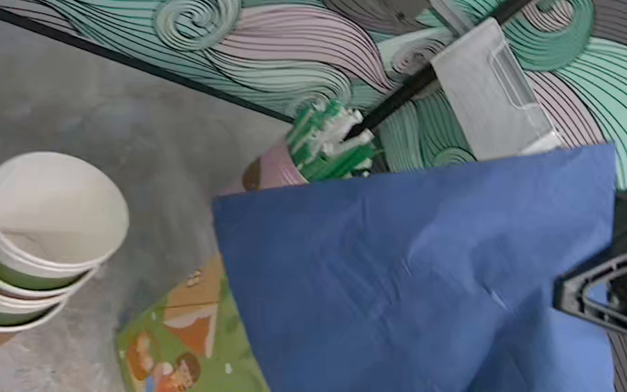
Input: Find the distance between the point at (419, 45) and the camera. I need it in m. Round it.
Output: 0.96 m.
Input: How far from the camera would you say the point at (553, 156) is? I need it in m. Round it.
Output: 0.20 m.
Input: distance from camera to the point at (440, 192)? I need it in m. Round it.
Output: 0.21 m.
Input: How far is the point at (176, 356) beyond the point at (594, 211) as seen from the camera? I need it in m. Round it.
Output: 0.28 m.
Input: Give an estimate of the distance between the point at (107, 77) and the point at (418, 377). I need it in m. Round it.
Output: 0.62 m.
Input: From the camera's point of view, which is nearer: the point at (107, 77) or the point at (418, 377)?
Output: The point at (418, 377).
